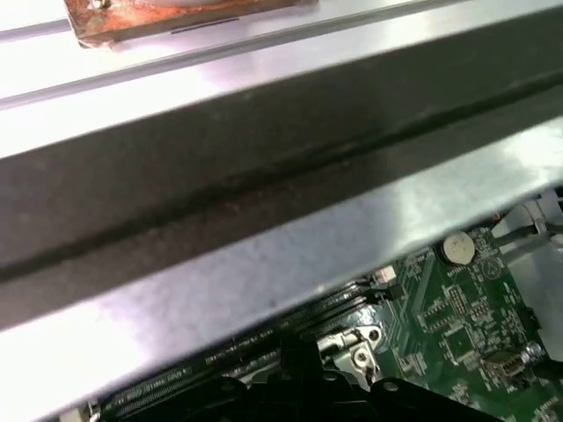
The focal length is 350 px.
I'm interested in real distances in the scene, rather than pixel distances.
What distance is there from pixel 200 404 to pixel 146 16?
0.687 ft

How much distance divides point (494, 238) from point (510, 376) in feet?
0.271

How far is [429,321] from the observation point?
0.624 ft

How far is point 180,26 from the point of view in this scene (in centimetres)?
21.3

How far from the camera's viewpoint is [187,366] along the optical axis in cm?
16.1

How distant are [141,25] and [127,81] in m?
0.033

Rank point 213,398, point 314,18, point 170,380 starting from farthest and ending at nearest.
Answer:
point 314,18, point 170,380, point 213,398

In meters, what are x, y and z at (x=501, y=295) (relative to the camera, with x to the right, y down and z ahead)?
(0.130, 0.048, 0.202)

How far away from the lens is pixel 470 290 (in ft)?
0.652

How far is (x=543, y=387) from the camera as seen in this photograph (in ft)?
0.646

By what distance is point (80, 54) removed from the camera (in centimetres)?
20.0

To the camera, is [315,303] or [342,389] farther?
[315,303]

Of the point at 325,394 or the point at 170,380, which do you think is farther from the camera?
the point at 170,380

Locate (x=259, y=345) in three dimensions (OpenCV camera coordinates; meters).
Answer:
(-0.009, 0.061, 0.164)

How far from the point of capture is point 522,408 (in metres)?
0.192

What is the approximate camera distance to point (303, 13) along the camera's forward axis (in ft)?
0.766

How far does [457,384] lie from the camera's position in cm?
18.7

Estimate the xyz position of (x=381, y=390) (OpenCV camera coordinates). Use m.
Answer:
(0.030, 0.053, 0.103)

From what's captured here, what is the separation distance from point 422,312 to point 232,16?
0.213 m

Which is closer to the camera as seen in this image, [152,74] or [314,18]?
[152,74]

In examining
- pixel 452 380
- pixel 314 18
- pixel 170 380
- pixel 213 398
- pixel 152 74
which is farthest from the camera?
pixel 314 18
